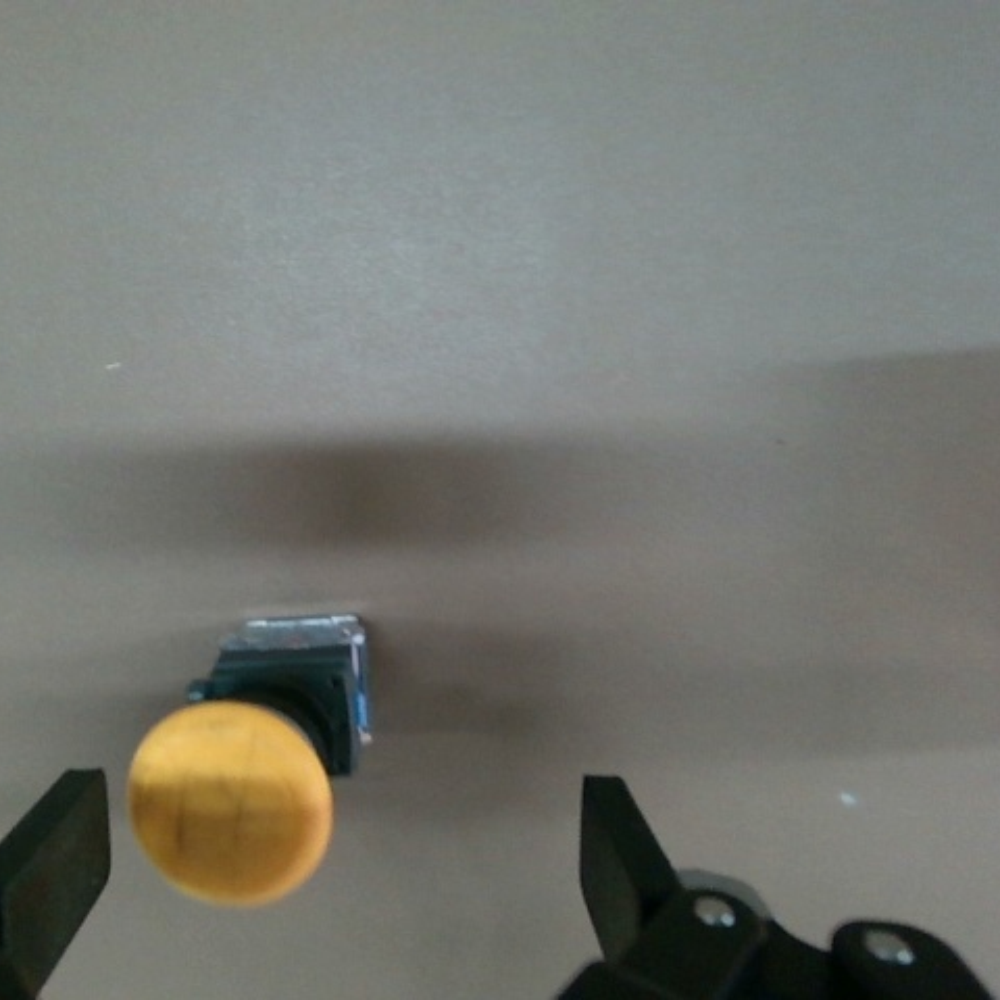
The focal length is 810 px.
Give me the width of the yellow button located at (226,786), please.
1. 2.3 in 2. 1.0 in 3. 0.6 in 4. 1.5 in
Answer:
4.
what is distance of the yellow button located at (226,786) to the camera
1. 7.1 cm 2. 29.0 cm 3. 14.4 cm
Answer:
3.
